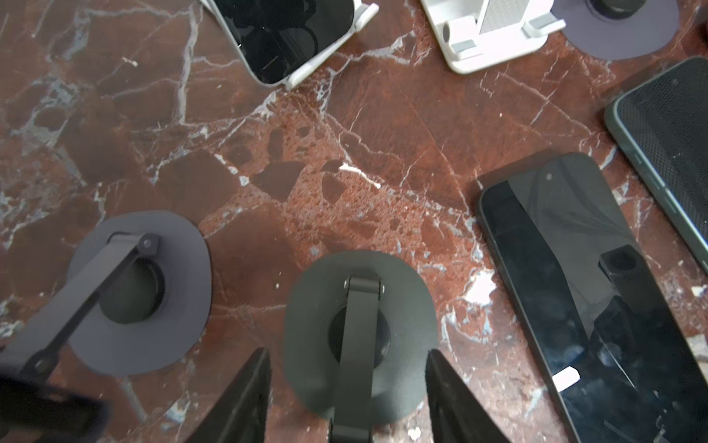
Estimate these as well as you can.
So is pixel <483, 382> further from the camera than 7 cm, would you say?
Yes
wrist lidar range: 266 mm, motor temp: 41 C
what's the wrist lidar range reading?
266 mm
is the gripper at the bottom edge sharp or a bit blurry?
a bit blurry
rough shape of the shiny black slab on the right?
rectangle with rounded corners
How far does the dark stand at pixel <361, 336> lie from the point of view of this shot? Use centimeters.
11.9 cm
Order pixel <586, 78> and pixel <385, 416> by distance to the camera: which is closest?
Pixel <385, 416>
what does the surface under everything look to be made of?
It looks like polished marble or a similar veined stone.
